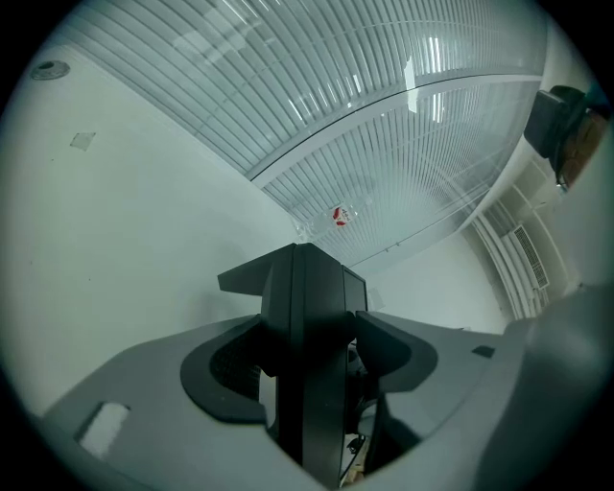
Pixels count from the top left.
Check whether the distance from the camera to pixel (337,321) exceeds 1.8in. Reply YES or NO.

YES

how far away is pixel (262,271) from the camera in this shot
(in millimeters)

About 111mm

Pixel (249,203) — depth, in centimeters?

About 27.1cm

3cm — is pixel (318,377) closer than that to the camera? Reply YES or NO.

NO

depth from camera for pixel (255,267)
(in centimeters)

About 11.3cm

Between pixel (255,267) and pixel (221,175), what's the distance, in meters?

About 0.216m

